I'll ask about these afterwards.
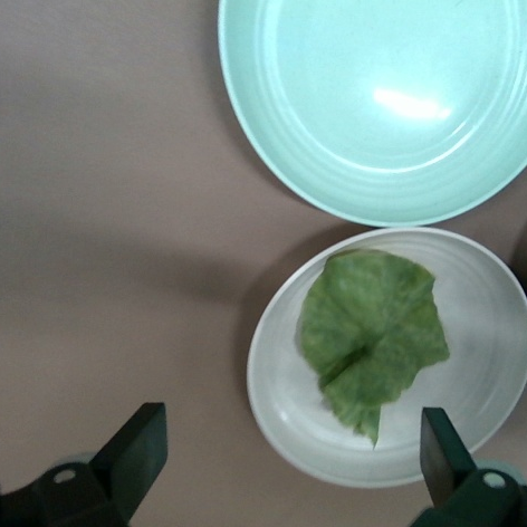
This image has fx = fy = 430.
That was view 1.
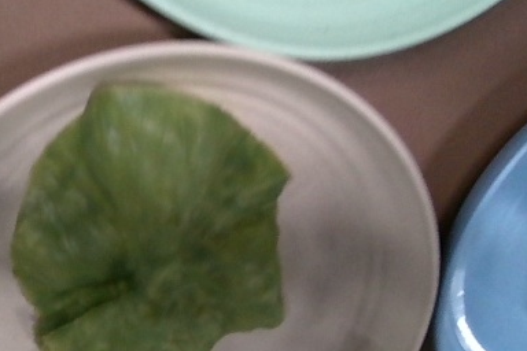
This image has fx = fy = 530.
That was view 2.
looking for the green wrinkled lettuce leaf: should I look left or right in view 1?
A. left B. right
B. right
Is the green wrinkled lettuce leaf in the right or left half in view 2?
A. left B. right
A. left
